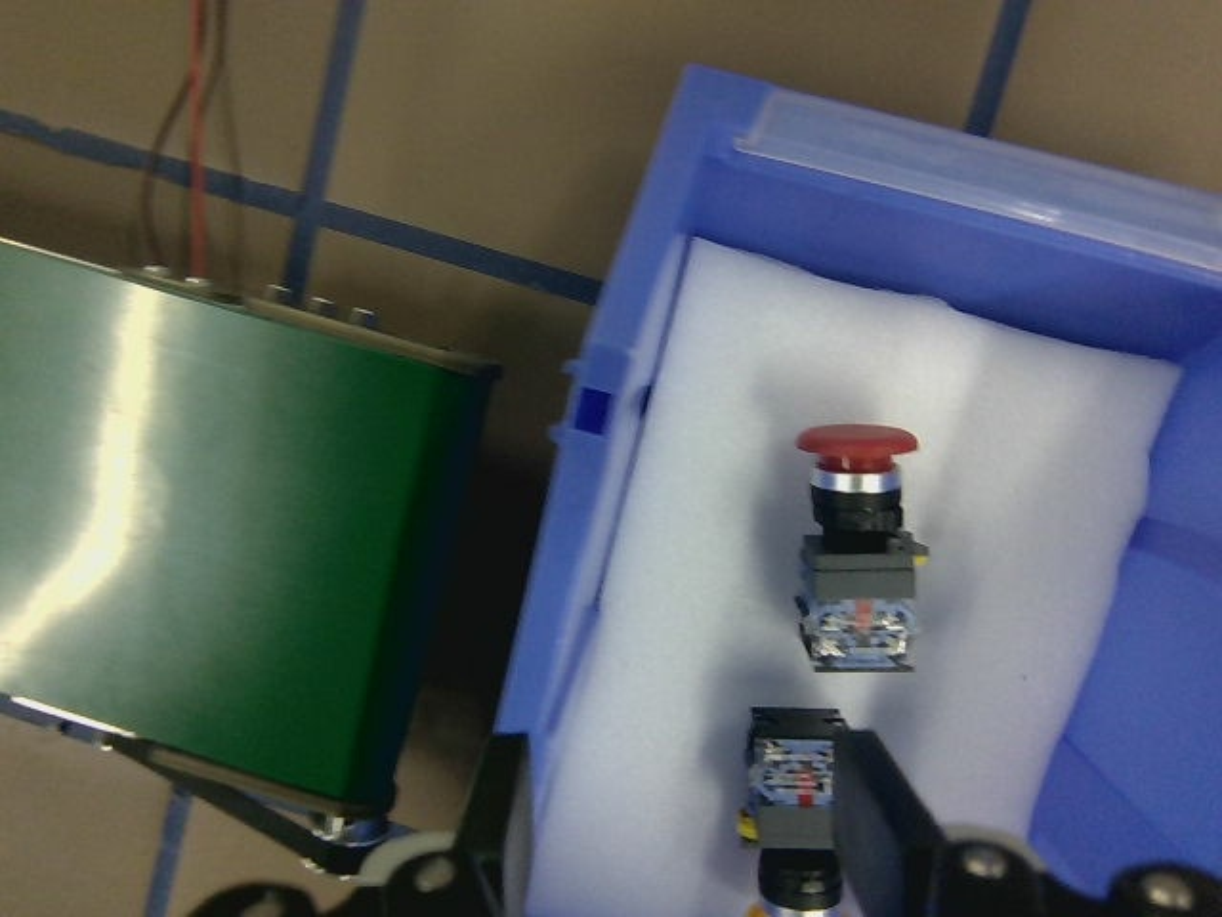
the red mushroom-capped push-button major axis length (metres)	0.037
depth reading for the red mushroom-capped push-button (metres)	0.277
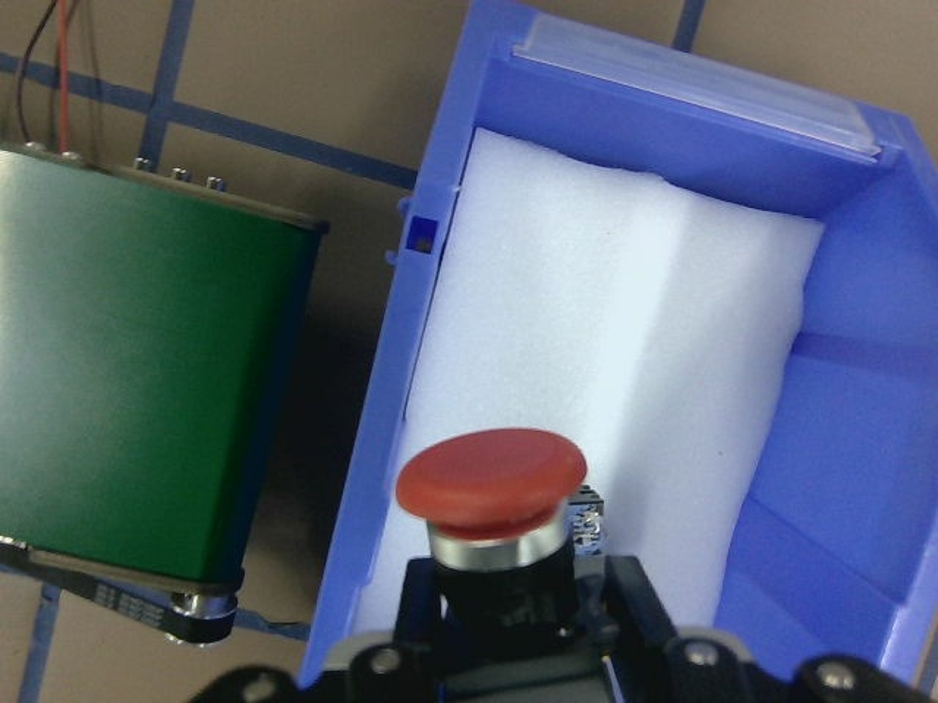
depth reading for the red mushroom-capped push-button at [493, 484] (metres)	0.143
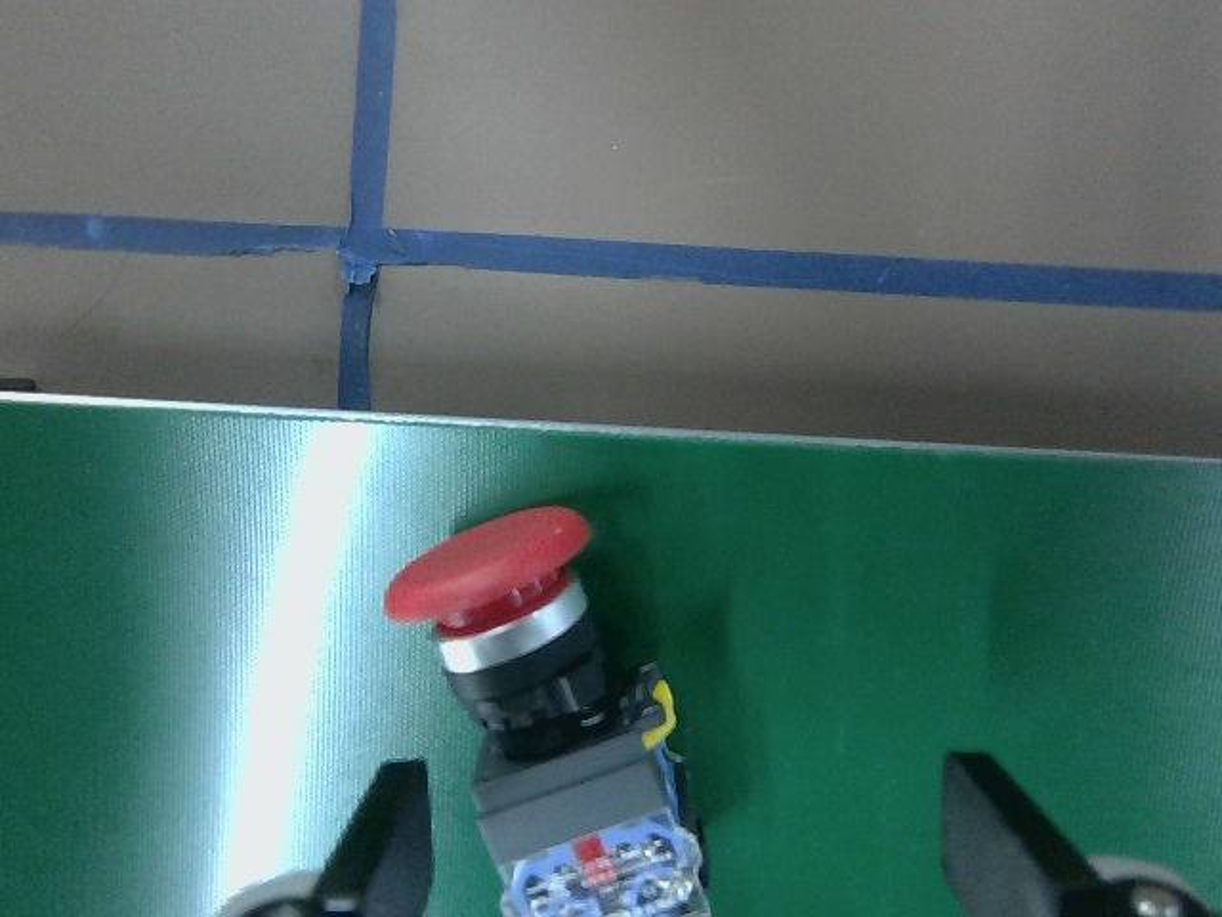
depth reading for the red mushroom-capped push-button (metres)	0.159
